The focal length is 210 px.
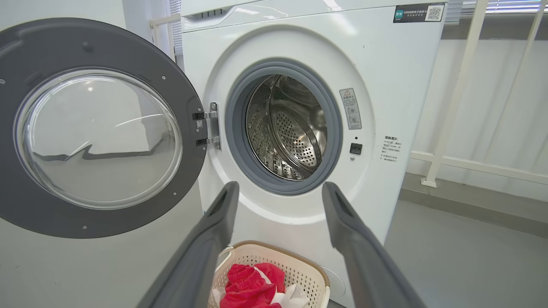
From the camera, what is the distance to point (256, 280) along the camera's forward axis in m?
0.525

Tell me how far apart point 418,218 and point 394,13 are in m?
0.977

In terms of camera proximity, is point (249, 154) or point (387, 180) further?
point (249, 154)

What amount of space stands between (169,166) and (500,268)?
1.182m

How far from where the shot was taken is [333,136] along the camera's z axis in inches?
17.79

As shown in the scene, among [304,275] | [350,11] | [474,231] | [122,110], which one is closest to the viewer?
[350,11]

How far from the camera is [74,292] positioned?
623 millimetres

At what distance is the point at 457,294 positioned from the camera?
0.633m

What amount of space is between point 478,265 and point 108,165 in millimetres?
1208

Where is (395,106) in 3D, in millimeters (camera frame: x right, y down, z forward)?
(212, -111, 362)

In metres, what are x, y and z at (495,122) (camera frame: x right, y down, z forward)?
(1.111, -0.241, 1.007)

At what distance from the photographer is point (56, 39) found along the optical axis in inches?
13.85

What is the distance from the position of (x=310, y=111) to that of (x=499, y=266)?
0.917 meters

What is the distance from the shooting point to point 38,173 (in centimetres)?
37.9

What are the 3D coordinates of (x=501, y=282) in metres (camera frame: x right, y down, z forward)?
(0.776, 0.383, 0.670)

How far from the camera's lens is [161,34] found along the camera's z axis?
154.0 centimetres

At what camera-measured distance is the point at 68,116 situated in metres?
0.382

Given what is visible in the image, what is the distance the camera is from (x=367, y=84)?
1.232 ft

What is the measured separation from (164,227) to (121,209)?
0.469m

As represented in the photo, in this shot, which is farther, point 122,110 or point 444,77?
point 444,77

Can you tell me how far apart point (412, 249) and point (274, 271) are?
1.945 ft

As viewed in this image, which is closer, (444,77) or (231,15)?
(231,15)

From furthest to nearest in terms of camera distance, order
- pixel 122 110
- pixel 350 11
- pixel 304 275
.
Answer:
pixel 304 275, pixel 122 110, pixel 350 11
